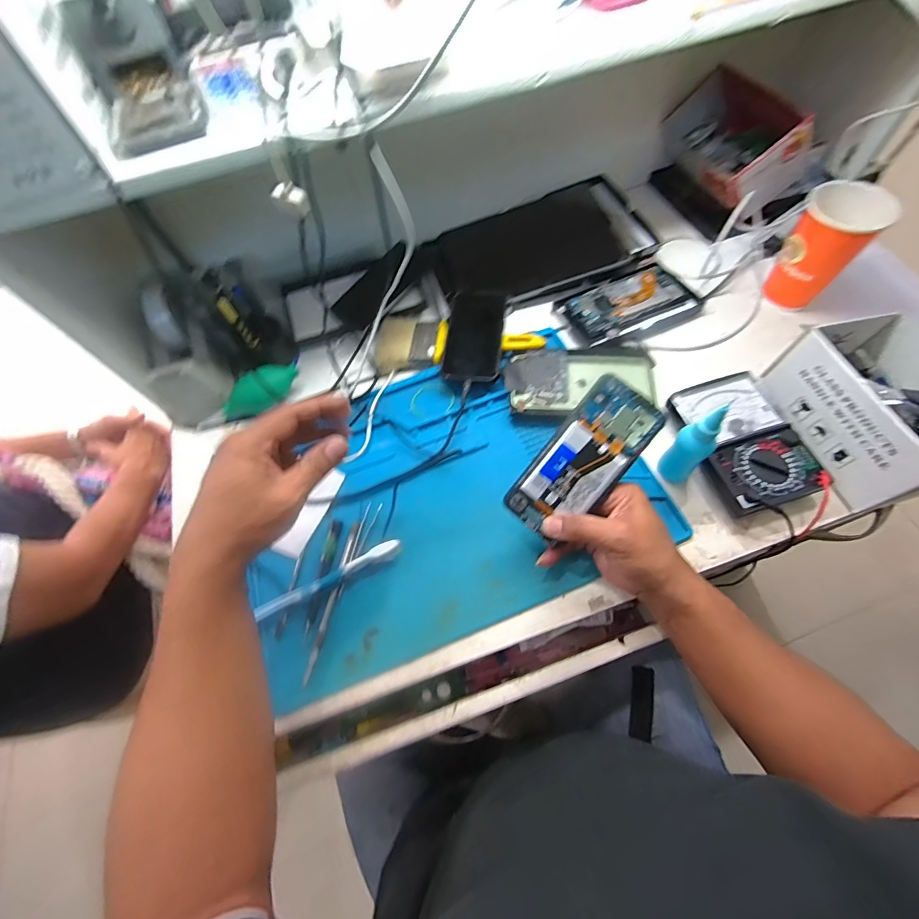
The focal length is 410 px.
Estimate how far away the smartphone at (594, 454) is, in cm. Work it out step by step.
Opposite edges: (638, 392), (528, 528)
Real size across the view ≈ 16.5 cm
Size in pixels = √((638 - 528)² + (528 - 392)²) = 175 px
Depth = focal length · real size / size in pixels = 410 · 16.5 / 175 = 38.7 cm
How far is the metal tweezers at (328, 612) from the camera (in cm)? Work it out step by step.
Opposite edges: (360, 521), (303, 686)
Real size across the view ≈ 18.0 cm
Size in pixels = √((360 - 303)² + (686 - 521)²) = 175 px
Depth = focal length · real size / size in pixels = 410 · 18.0 / 175 = 42.2 cm
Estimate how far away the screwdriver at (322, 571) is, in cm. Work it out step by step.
Opposite edges: (336, 519), (307, 633)
Real size across the view ≈ 12.3 cm
Size in pixels = √((336 - 307)² + (633 - 519)²) = 118 px
Depth = focal length · real size / size in pixels = 410 · 12.3 / 118 = 42.7 cm
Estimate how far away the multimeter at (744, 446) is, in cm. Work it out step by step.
Opposite edges: (704, 383), (781, 509)
Real size across the view ≈ 16.2 cm
Size in pixels = √((781 - 704)² + (509 - 383)²) = 148 px
Depth = focal length · real size / size in pixels = 410 · 16.2 / 148 = 44.9 cm
